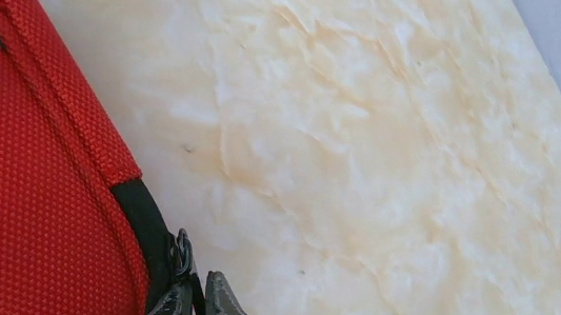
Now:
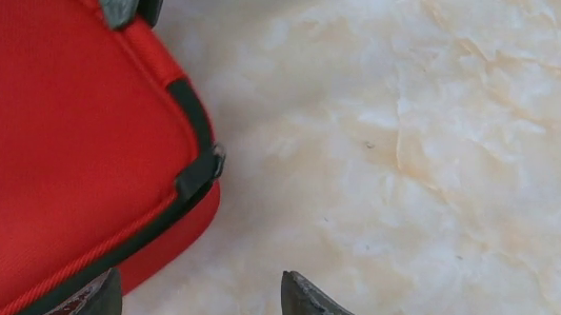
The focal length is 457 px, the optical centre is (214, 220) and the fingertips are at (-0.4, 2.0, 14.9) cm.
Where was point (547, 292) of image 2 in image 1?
[386, 292]
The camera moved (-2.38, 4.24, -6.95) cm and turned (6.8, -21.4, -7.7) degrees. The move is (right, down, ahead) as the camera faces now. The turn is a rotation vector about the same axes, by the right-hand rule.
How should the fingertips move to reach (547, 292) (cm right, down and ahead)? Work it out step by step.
In image 1: (386, 292)
Lens distortion: small
Without the rotation = (386, 292) rotated by (-6.8, 21.4, 7.7) degrees = (616, 419)
Parallax in y = 419 - 292 = 127 px
Pixels from centre = 419 - 220 = 199 px
Depth = (focal length * move down - pixels from centre * move ahead) / parallax = (457 * 4.24 - 199 * (-6.95)) / 127 = (1937.68 - (-1383.05)) / 127 = 3320.73 / 127 = 26.1 cm
Right of the camera: about 19.4 cm
Down from the camera: about 4.2 cm
Offset = (right, down, depth) - fingertips = (19.4, 4.2, 26.1) - (-0.4, 2.0, 14.9) = (19.8, 2.2, 11.2) cm
Would the fingertips close on that exact spot? no
